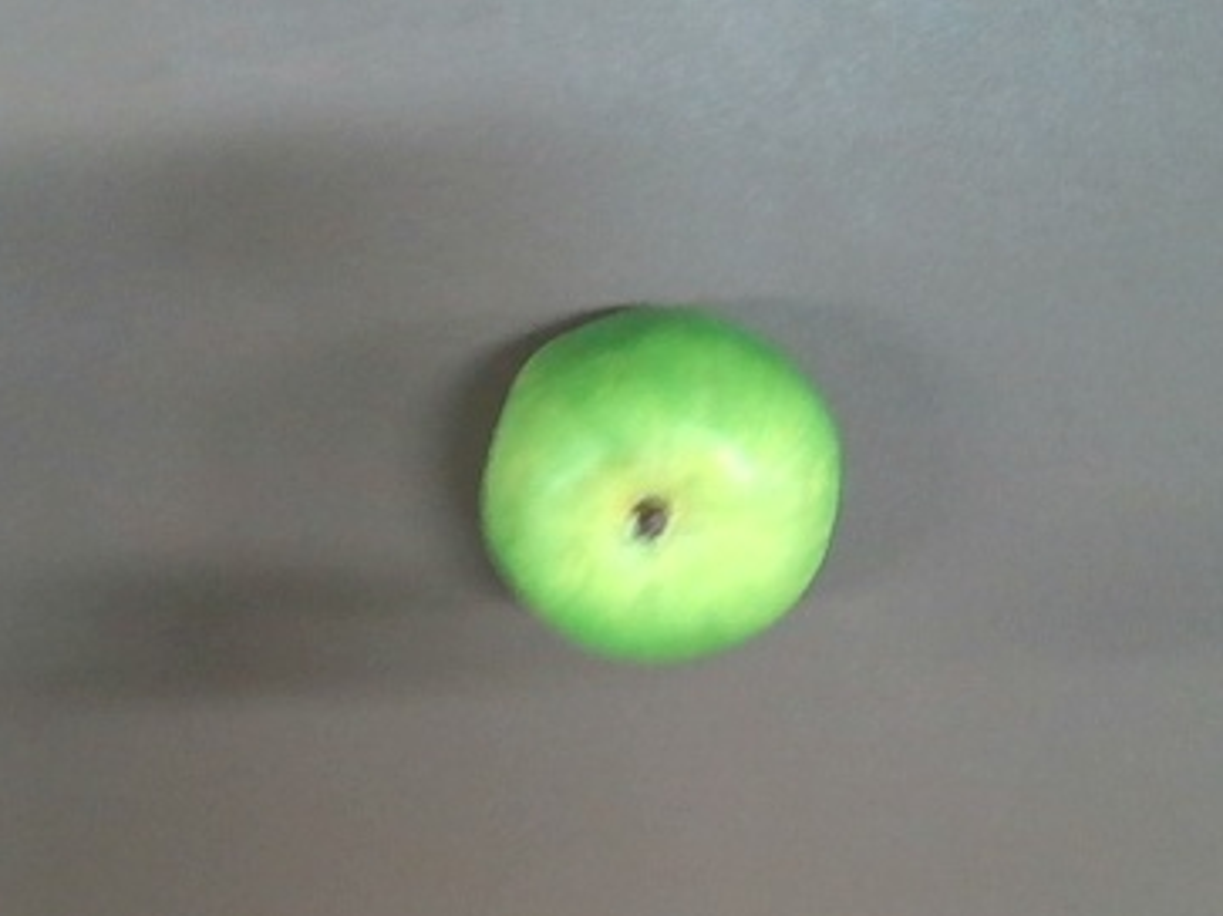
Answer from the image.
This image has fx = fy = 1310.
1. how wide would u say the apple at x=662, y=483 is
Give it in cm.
About 7.7 cm.
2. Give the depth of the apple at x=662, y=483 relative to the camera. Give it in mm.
Maybe 268 mm.
